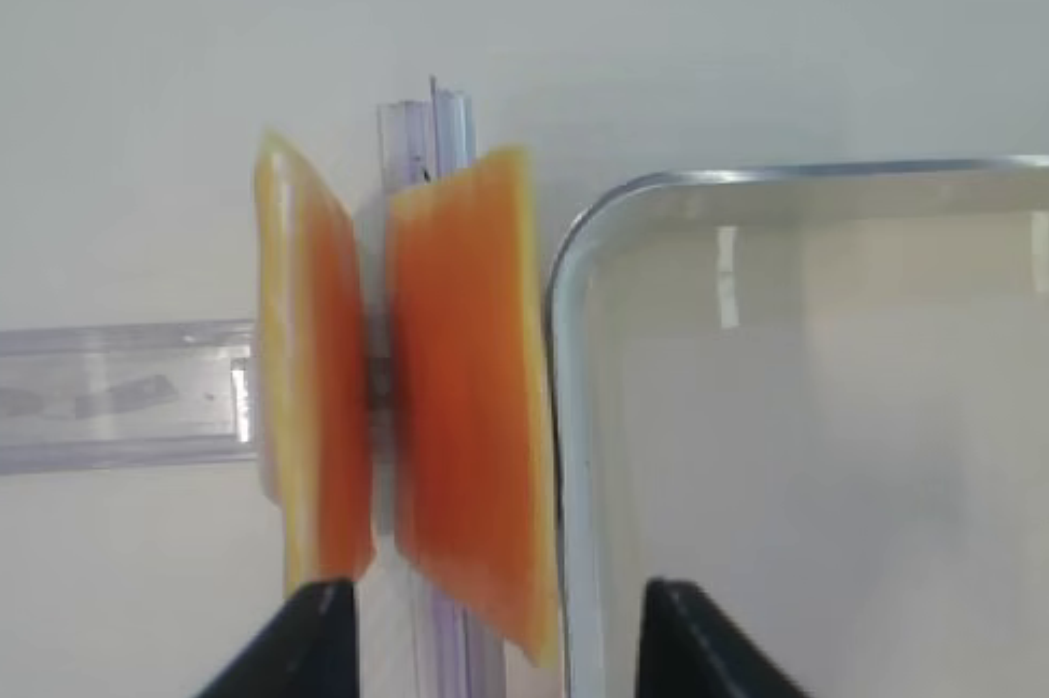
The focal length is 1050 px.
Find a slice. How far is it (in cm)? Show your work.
Position in the image: (472, 414)
Edges: (462, 172), (478, 614)
Size in the image = √((478 - 462)² + (614 - 172)²) = 442 px
Real size ≈ 8.4 cm
Depth = focal length × real size / size in the image = 1050 × 8.4 / 442 = 20.0 cm
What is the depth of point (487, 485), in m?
0.19
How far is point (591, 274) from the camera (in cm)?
26.1
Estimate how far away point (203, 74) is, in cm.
25.6
